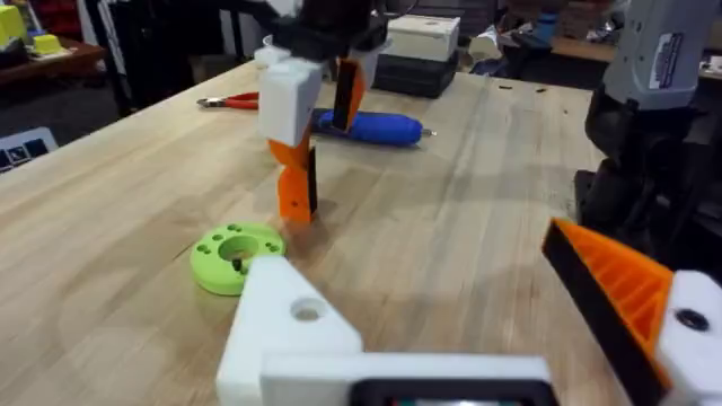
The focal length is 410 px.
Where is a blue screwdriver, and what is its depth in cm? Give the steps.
Position in the image: (385, 129)
Edges: (371, 142), (374, 113)
Size in the image = sqrt((374 - 371)^2 + (142 - 113)^2) = 29 px
True size ≈ 4.3 cm
Depth = focal length * true size / size in the image = 410 * 4.3 / 29 = 60.8 cm
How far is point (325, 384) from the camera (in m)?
0.10
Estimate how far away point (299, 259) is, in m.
0.41
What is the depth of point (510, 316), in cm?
36.2
